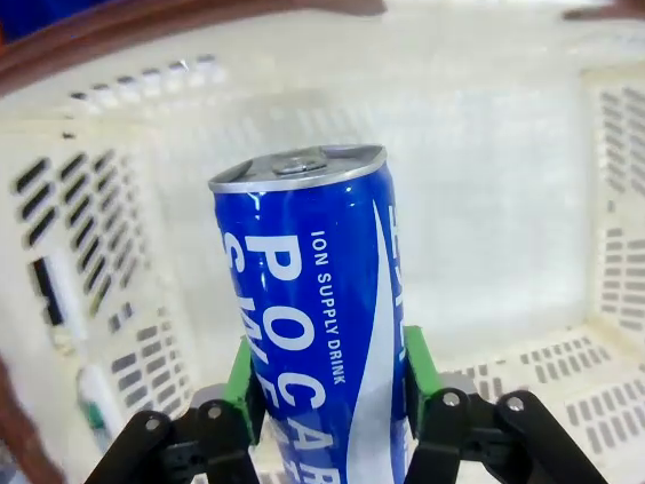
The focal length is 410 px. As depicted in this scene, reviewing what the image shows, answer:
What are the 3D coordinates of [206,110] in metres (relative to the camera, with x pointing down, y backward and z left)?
(-0.096, -0.283, 0.084)

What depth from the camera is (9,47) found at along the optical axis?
8.7 centimetres

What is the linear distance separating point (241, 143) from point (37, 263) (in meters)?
0.18

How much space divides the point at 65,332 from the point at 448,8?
0.20 meters

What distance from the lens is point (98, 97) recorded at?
0.16 meters

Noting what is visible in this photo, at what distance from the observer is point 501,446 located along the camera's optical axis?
9.3cm

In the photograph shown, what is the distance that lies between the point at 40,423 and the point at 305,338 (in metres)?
0.12

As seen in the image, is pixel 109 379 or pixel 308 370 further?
pixel 109 379

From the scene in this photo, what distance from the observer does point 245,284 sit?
0.357ft

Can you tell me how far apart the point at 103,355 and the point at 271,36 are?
17.7 cm

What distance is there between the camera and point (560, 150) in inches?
11.88

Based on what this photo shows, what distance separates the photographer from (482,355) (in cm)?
33.8

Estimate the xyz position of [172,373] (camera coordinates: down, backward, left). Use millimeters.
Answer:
(96, -277, 109)

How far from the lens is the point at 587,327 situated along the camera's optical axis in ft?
1.08

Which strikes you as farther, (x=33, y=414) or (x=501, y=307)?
(x=501, y=307)

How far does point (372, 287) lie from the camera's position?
106 millimetres

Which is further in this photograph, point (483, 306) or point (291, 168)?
point (483, 306)

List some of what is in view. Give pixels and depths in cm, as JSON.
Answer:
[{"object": "blue can", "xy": [310, 339], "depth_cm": 10.6}]
